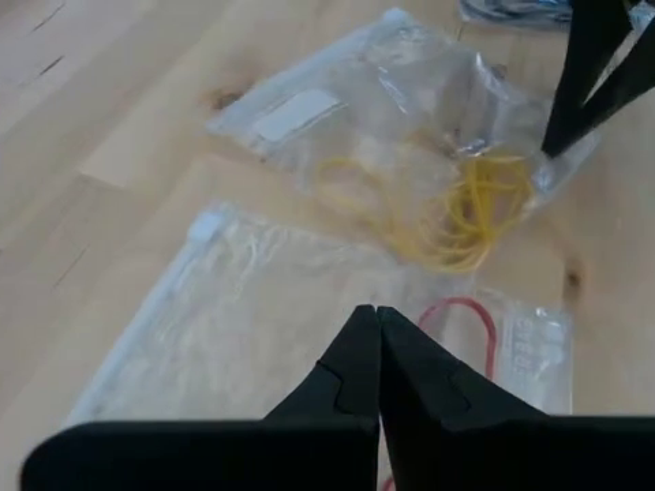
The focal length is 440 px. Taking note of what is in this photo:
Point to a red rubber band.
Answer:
(461, 325)

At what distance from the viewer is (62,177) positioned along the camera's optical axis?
0.195 metres

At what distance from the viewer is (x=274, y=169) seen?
0.696 ft

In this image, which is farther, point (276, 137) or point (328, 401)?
point (276, 137)

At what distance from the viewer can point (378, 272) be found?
7.41 inches

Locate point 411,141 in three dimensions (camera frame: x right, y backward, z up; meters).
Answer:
(0.045, -0.234, 0.055)

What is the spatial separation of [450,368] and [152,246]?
0.146 m

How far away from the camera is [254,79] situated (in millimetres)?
245

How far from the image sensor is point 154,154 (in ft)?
0.684

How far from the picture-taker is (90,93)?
0.225 metres

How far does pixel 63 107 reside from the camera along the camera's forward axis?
21.7 cm

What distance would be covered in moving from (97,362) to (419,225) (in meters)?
0.142

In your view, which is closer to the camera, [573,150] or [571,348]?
[571,348]

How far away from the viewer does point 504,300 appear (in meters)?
0.188

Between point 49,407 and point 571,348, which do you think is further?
point 571,348

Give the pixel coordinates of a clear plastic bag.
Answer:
(345,124)

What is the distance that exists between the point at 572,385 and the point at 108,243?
0.636 feet

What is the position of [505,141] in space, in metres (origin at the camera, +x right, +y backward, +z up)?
(0.099, -0.243, 0.058)

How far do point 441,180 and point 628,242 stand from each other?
3.82 inches
